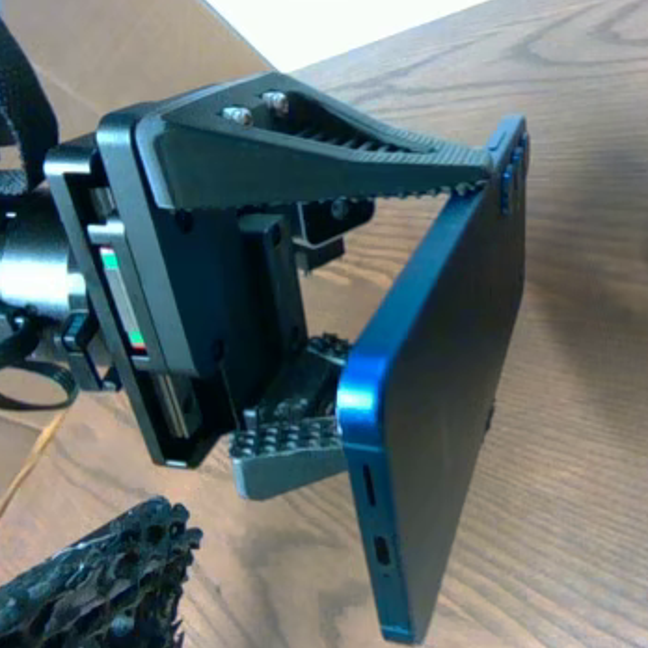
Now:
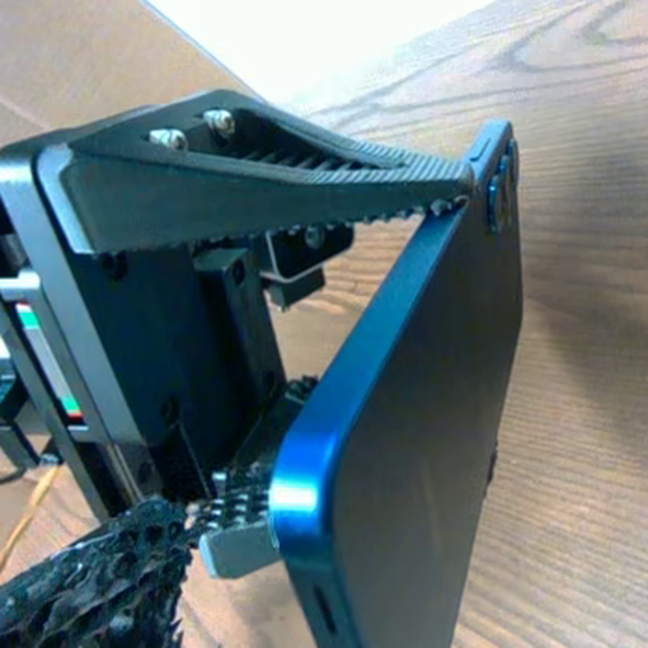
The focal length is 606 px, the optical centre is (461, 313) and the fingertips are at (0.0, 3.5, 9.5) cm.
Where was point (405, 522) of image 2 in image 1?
[427, 438]
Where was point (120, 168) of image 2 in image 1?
[202, 139]
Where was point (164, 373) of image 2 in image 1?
[215, 317]
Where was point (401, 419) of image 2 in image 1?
[429, 358]
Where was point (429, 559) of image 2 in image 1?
[440, 477]
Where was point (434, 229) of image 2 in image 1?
[458, 208]
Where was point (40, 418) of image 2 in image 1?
[106, 348]
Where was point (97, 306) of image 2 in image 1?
[170, 253]
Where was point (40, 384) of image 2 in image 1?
[111, 318]
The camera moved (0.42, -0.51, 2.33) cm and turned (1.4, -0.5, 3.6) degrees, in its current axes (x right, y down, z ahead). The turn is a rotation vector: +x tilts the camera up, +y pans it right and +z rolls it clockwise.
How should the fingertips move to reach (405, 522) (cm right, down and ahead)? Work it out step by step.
Match in image 1: (427, 438)
Lens distortion: small
Corrected for the turn = (427, 438) rotated by (-1.4, 0.5, -3.6) degrees = (441, 455)
Shift in y = 455 - 522 = -67 px
Pixels from centre = 455 - 313 = 142 px
Depth = (focal length × move down - pixels from centre × move ahead) / shift = (606 × (-0.51) - 142 × 2.33) / (-67) = (-309.06 - 330.86) / (-67) = -639.92 / (-67) = 9.6 cm
Right of the camera = (x - centre x) × depth / focal length = (405 - 461) × 9.6 / 606 = -0.9 cm
Down from the camera = (y - centre y) × depth / focal length = (522 - 313) × 9.6 / 606 = 3.3 cm
Offset = (right, down, depth) - fingertips = (-0.9, 3.3, 9.6) - (0.0, 3.5, 9.5) = (-0.9, -0.2, 0.1) cm
If I closed now, would that point be between the fingertips? yes
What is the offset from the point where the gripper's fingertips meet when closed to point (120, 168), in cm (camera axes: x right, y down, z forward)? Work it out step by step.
Match in image 1: (202, 139)
Lens distortion: small
Corrected for the turn = (202, 139) rotated by (-1.4, 0.5, -3.6) degrees = (200, 172)
Shift in x = 200 - 120 = 80 px
Pixels from centre = 200 - 461 = -261 px
Depth = (focal length × move right - pixels from centre × move ahead) / shift = (606 × 0.42 - (-261) × 2.33) / 80 = (254.52 - (-608.13)) / 80 = 862.65 / 80 = 10.8 cm
Right of the camera = (x - centre x) × depth / focal length = (120 - 461) × 10.8 / 606 = -6.1 cm
Down from the camera = (y - centre y) × depth / focal length = (168 - 313) × 10.8 / 606 = -2.6 cm
Offset = (right, down, depth) - fingertips = (-6.1, -2.6, 10.8) - (0.0, 3.5, 9.5) = (-6.1, -6.1, 1.3) cm
If I closed now, would that point be between the fingertips? no
